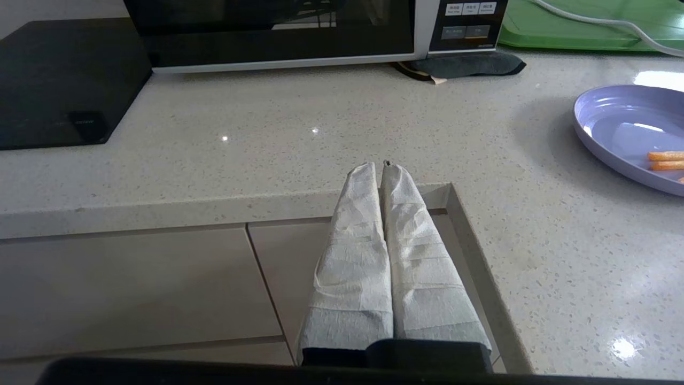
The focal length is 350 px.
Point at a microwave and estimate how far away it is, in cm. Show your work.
Pixel: (203, 35)
Endpoints: (140, 36), (498, 36)
Span in pixels = 498 − 140 = 358 px
Physical span ≈ 48.3 cm
Depth = focal length × physical span / span in pixels = 350 × 48.3 / 358 = 47.2 cm
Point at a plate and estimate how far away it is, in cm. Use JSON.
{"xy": [628, 115], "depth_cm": 43.2}
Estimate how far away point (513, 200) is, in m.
0.33
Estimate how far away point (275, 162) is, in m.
0.38
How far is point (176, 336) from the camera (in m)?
0.55
